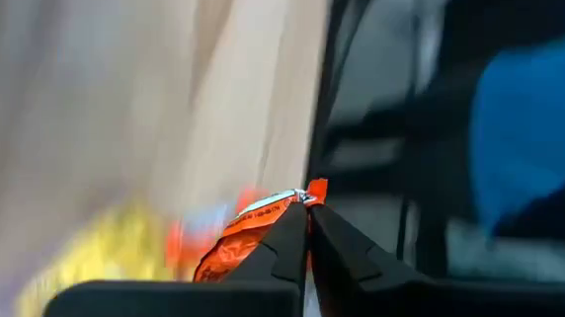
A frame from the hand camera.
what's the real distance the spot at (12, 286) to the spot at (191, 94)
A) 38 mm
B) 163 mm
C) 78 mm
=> B
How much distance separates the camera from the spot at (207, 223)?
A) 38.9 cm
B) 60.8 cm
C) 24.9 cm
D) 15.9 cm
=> C
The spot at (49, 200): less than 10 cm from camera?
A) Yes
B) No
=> B
